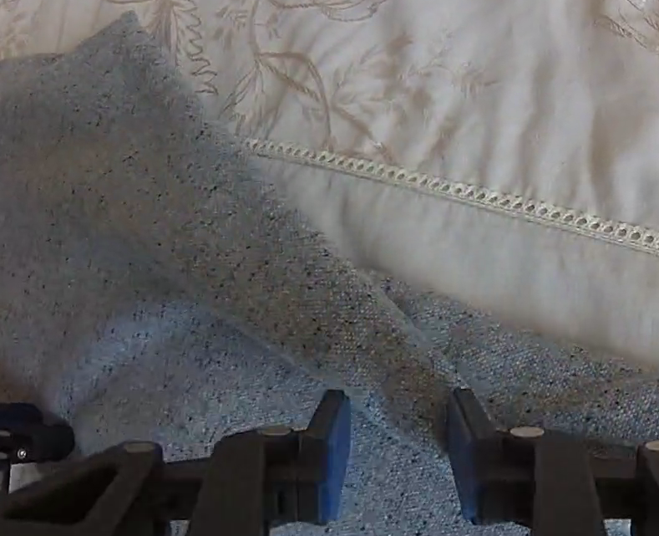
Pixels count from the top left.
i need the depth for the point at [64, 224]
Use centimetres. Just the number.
26

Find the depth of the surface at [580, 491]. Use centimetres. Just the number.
7

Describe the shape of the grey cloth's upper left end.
It rises to a pointed corner, like the tip of a triangle.

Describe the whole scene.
A speckled grey cloth lies rumpled over a pale cream fabric decorated with embroidered leafy sprigs and a strip of openwork trim. The dark jaws of a gripper reach in from the bottom edge, open over the grey cloth.

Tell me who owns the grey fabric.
Can't tell from the photo.

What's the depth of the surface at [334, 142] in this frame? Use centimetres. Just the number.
22

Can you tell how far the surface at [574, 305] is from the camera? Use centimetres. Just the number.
16

